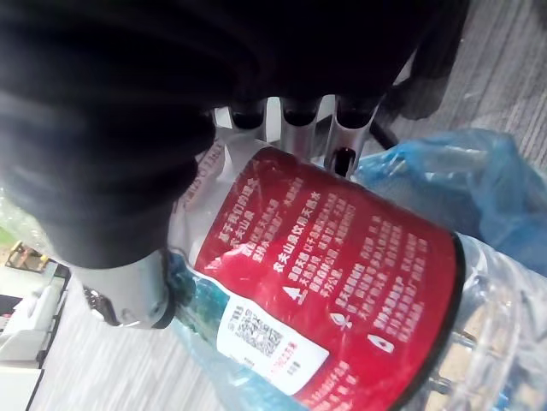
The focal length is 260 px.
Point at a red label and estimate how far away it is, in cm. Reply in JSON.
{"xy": [348, 269], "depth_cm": 7.3}
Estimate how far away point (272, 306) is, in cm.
7.5
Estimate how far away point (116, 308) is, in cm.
7.8
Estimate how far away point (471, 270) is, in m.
0.068
